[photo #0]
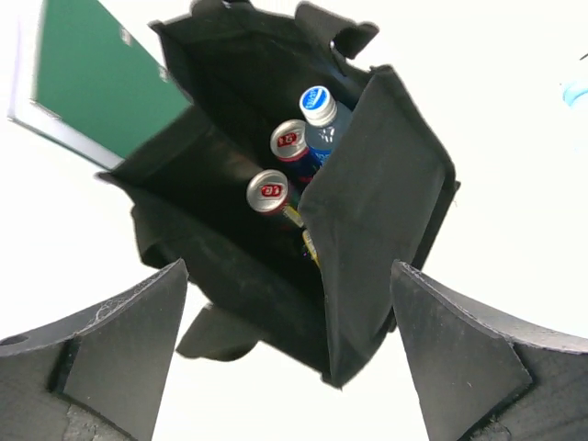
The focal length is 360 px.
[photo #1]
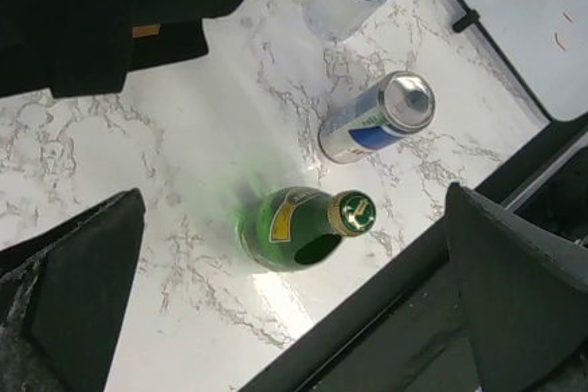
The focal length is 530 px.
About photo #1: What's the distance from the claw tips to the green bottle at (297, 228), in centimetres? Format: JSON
{"value_cm": 22.4}
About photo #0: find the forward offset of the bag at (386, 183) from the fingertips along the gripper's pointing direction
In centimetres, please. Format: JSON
{"value_cm": 12.3}
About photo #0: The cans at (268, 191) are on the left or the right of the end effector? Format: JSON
{"value": "left"}
